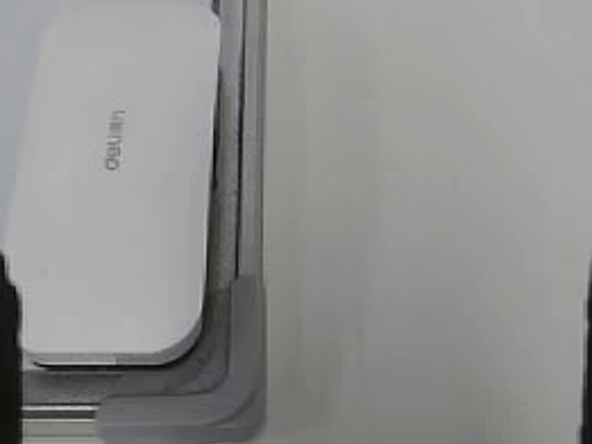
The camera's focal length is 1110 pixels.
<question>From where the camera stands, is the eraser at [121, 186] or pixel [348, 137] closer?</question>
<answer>the eraser at [121, 186]</answer>
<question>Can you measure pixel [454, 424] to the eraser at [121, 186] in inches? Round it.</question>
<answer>5 inches</answer>
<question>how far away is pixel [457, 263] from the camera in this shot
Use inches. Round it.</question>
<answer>15 inches</answer>
